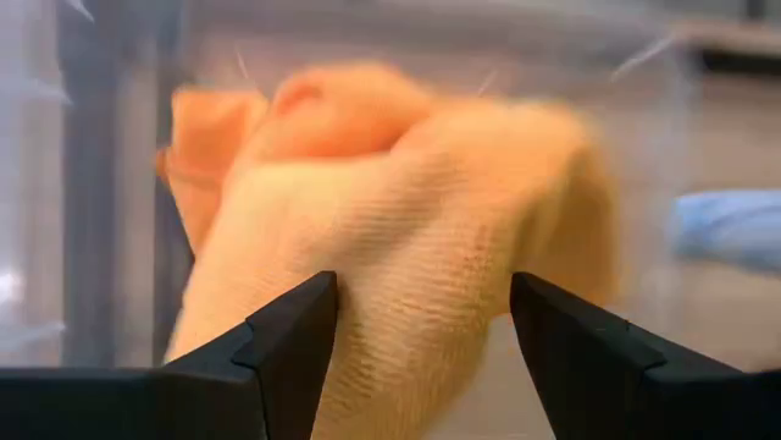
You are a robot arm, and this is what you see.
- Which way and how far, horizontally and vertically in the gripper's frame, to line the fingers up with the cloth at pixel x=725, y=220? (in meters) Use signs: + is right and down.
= 0.222, 0.036
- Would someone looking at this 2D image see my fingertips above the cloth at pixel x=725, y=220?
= no
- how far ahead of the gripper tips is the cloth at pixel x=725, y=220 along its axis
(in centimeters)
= 16.3
